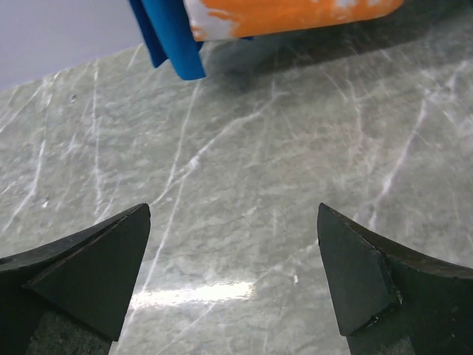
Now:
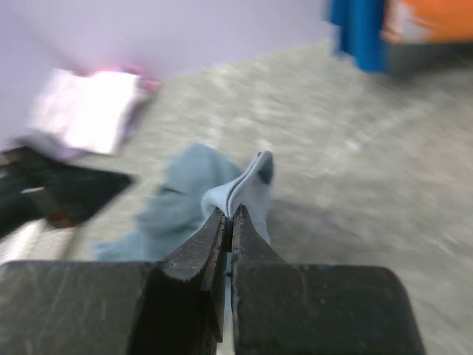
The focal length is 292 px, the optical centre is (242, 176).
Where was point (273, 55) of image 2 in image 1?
[106, 60]
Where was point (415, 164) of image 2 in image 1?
[259, 176]
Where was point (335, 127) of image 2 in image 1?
[174, 141]
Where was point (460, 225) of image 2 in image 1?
[308, 243]
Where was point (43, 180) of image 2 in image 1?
moved
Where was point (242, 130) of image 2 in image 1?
[70, 157]
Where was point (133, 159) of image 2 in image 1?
out of view
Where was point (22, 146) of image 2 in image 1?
moved
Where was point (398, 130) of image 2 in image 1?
[240, 137]
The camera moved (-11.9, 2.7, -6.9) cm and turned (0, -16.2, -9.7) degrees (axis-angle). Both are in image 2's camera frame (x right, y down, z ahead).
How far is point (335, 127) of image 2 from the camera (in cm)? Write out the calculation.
Match in image 1: (174, 141)
Lens distortion: small
Corrected for the turn = (174, 141) rotated by (0, 16.2, 9.7) degrees = (264, 138)
Shift in x = 264 − 335 = -71 px
Pixels from centre = 264 − 242 = 22 px
Depth = (focal length × move right − pixels from centre × move ahead) ÷ shift = (292 × (-11.9) − 22 × (-6.9)) ÷ (-71) = (-3474.8 − (-151.8)) ÷ (-71) = -3323 ÷ (-71) = 46.8 cm
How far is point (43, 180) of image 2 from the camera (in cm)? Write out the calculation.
Match in image 1: it moved, so can't triangulate
Estimated depth ≈ 26.9 cm
